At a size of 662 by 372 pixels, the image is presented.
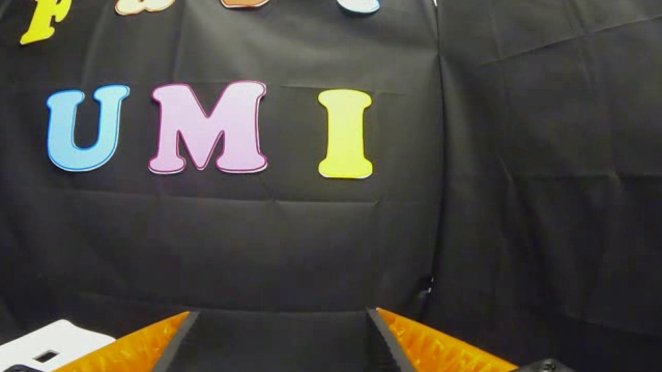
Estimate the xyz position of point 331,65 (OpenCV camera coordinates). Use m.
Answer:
(0.008, -0.448, 1.028)

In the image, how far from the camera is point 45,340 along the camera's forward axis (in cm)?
46.8

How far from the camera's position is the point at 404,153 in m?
1.075

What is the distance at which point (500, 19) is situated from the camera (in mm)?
821

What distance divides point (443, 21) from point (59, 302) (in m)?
1.879

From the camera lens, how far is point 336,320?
1.032 metres

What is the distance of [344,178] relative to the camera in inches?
40.75

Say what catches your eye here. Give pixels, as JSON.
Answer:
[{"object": "tank", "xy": [37, 350]}]

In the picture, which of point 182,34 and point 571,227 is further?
point 182,34

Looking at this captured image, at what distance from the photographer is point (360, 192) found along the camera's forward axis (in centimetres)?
104.5

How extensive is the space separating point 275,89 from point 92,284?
0.977 meters

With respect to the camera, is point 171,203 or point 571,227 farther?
point 171,203

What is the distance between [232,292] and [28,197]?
83.0cm

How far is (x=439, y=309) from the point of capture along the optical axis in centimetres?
106.4

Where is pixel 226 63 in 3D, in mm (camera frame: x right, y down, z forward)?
(-324, -444, 954)

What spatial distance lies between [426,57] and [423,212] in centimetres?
63.7

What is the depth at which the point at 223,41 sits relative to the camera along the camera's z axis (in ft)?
3.110
